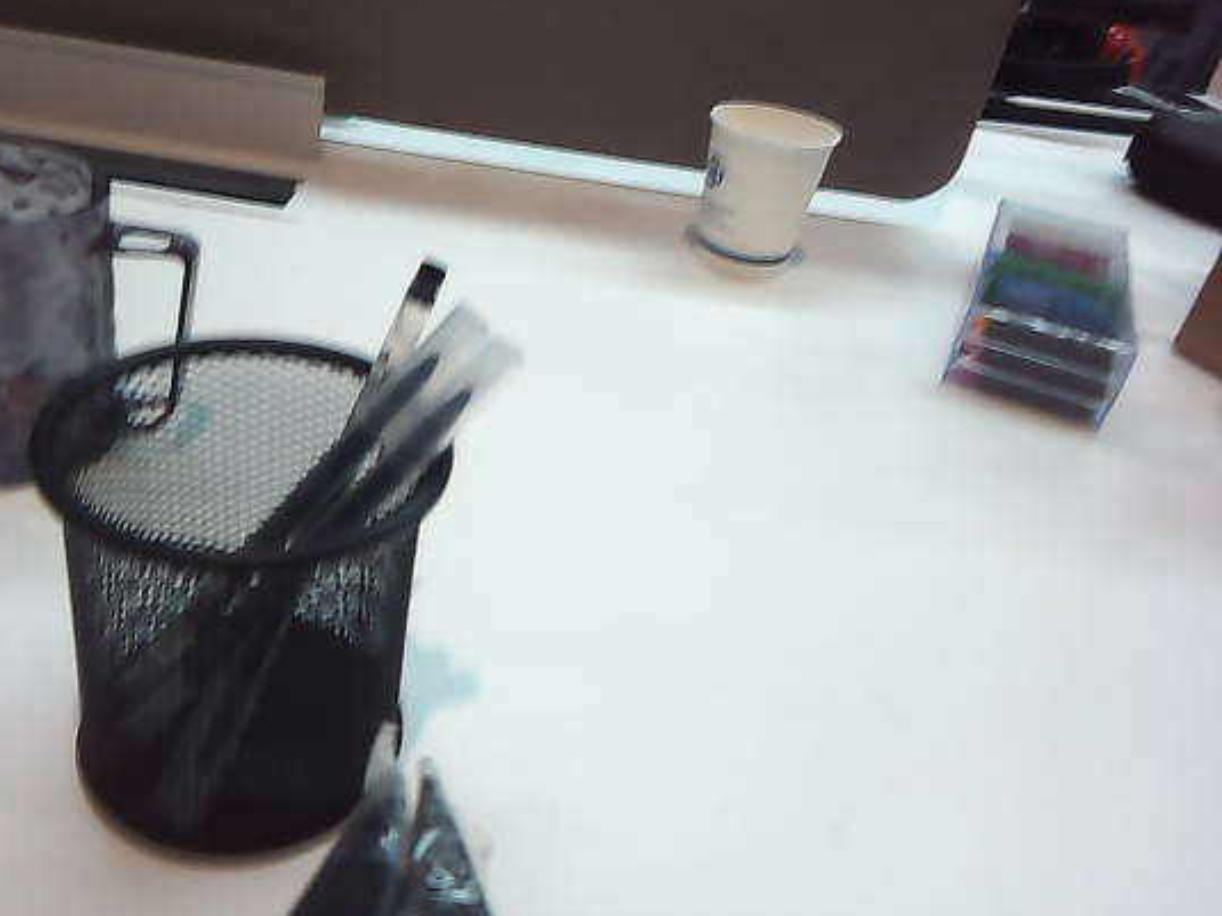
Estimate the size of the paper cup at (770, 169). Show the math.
Physical size ~ 9.4 cm
Opposite edges: (757, 260), (779, 107)
Apparent size = sqrt((779 - 757)**2 + (260 - 107)**2) = 155 px
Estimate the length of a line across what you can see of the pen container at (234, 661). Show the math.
Physical size ~ 12.3 cm
Opposite edges: (222, 341), (298, 840)
Apparent size = sqrt((298 - 222)**2 + (840 - 341)**2) = 505 px
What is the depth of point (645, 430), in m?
0.445
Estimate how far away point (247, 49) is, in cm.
68.7
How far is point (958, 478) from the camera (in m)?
0.445
